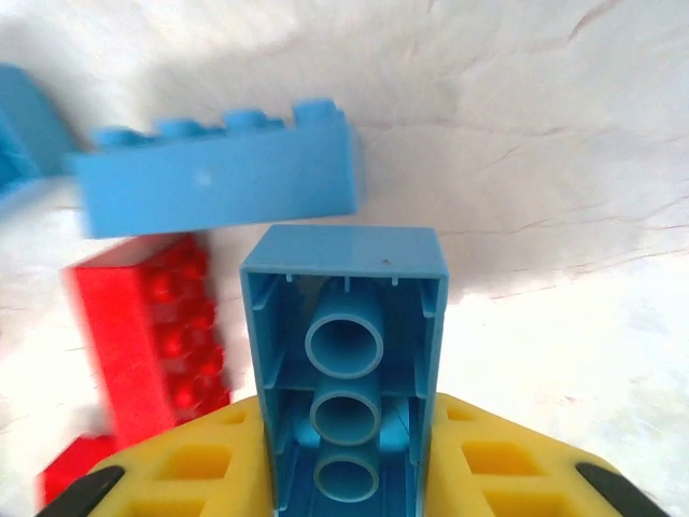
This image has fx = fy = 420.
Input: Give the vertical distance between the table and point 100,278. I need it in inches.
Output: 1.2 inches.
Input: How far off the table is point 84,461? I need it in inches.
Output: 0.6 inches.
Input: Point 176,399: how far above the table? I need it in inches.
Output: 1.1 inches.
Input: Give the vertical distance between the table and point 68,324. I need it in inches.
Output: 0.0 inches.
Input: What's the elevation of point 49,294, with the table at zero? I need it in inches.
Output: 0.0 inches.
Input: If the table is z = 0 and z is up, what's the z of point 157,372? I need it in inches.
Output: 1.2 inches.
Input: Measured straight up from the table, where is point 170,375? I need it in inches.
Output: 1.1 inches.
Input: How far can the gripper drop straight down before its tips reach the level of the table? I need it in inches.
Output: 1.7 inches.
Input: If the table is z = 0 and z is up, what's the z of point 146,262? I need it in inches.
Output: 1.0 inches.
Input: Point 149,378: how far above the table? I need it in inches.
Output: 1.2 inches.
